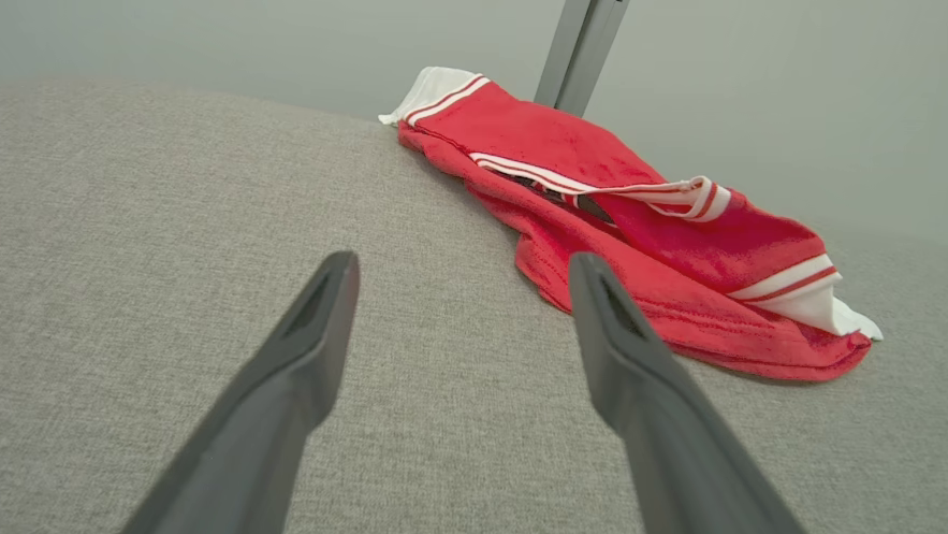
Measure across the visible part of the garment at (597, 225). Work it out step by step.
Actual size ≈ 31.9 cm
Endpoints: (400, 132), (866, 352)
Apparent size = √((866 − 400)² + (352 − 132)²) = 515 px
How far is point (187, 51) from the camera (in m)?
0.658
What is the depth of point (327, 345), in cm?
8.4
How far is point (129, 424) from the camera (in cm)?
17.9
